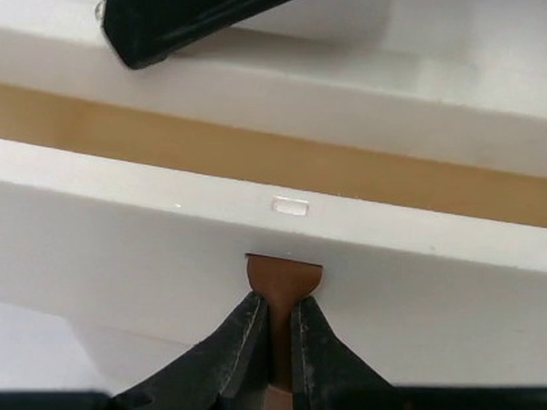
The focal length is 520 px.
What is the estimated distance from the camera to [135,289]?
15.3cm

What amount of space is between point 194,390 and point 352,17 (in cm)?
12.4

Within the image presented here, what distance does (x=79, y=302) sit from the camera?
168mm

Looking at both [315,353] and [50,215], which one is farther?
[50,215]

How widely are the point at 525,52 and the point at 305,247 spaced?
0.10 m

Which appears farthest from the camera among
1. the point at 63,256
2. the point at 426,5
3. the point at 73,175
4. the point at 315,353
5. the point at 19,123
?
the point at 19,123

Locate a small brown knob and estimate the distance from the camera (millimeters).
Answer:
[284,276], 127 millimeters

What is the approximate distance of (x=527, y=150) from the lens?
0.430 ft

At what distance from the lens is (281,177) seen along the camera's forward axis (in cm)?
20.2

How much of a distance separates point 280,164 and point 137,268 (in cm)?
8.2

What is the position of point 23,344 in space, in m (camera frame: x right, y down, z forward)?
(-0.163, 0.091, 0.337)

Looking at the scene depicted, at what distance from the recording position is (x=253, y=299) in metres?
0.13

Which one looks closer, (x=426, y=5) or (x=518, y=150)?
(x=518, y=150)

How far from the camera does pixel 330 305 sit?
0.449ft

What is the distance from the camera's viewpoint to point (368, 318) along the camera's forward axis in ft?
0.46

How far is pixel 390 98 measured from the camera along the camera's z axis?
0.422 ft

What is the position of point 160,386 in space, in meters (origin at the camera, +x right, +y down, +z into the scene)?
(-0.018, 0.029, 0.080)

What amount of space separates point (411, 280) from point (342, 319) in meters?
0.03
